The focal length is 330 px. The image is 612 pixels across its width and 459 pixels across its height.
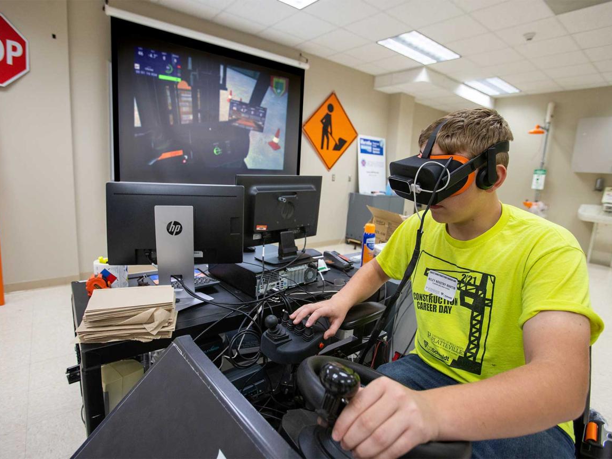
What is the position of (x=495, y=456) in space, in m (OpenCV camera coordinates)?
(0.45, 0.54, 0.80)

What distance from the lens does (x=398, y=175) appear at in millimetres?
971

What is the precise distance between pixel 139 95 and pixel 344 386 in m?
3.50

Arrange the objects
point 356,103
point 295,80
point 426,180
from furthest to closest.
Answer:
point 356,103 > point 295,80 > point 426,180

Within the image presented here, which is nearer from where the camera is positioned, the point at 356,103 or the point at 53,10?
the point at 53,10

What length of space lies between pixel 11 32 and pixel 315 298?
3304 millimetres

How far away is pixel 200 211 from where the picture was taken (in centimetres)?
134

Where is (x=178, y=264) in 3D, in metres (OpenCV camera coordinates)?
(-0.52, 0.14, 1.31)

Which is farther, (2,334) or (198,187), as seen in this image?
(2,334)

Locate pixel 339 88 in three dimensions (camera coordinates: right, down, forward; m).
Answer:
(0.50, -2.15, 5.01)

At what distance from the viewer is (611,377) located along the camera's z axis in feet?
7.76

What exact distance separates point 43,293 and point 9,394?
1.48 meters

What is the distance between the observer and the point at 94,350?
97 centimetres

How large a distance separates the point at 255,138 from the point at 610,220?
5429mm

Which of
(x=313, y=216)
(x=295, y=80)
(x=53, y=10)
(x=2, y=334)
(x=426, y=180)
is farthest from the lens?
(x=295, y=80)

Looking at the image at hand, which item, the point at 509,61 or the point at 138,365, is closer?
the point at 138,365

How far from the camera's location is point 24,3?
2592mm

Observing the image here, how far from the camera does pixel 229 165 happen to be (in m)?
3.95

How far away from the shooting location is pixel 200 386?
69cm

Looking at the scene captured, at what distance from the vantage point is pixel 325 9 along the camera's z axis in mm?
3230

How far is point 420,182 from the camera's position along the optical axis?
35.4 inches

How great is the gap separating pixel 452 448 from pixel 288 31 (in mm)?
4207

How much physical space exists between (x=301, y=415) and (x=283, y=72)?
13.5 ft
